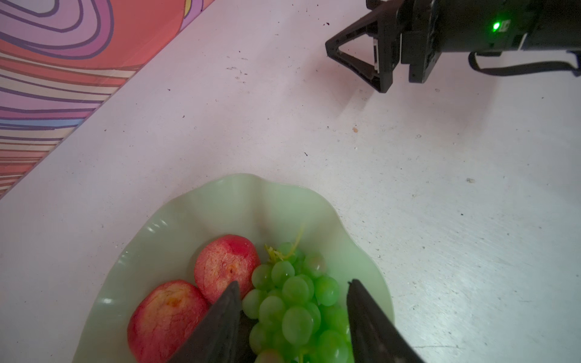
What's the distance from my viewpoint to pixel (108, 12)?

13.3 in

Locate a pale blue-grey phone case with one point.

I'd need a view that shows the pale blue-grey phone case, and this one doesn't.

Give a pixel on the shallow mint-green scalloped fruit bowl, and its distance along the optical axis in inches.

(239, 201), 7.7 in

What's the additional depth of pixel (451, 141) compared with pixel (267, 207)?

2.1 in

